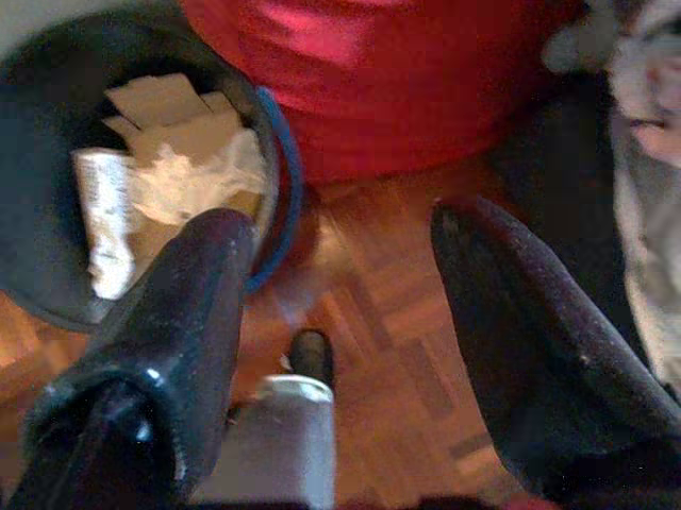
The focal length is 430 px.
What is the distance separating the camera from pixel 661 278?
1.359ft

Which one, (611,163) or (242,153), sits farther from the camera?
(242,153)

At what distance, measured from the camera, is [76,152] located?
0.487 m

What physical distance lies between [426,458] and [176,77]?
2.037 feet

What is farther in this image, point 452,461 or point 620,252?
point 452,461

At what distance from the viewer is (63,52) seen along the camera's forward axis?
0.402 meters

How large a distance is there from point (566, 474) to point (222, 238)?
6.7 centimetres

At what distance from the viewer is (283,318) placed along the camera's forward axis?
2.178 ft

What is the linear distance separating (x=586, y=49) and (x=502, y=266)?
392 millimetres

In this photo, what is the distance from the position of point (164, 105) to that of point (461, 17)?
12.70 inches

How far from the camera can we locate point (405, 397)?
2.160 ft

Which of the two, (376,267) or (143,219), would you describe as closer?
(143,219)

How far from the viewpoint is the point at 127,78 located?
1.486ft

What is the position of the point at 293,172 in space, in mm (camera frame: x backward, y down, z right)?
(-440, -82, -46)

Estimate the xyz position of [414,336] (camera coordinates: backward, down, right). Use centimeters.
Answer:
(-65.9, 12.9, 11.7)

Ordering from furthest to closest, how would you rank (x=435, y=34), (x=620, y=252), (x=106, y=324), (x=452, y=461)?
(x=452, y=461)
(x=620, y=252)
(x=435, y=34)
(x=106, y=324)

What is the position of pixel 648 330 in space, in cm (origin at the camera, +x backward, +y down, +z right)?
(-46.6, 8.6, 33.9)

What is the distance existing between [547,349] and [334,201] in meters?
0.607

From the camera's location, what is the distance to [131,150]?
0.515 m

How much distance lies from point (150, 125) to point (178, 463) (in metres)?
0.512

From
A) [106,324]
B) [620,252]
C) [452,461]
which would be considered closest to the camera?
[106,324]

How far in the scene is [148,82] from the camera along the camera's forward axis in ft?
1.488

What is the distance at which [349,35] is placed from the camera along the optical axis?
1.091ft
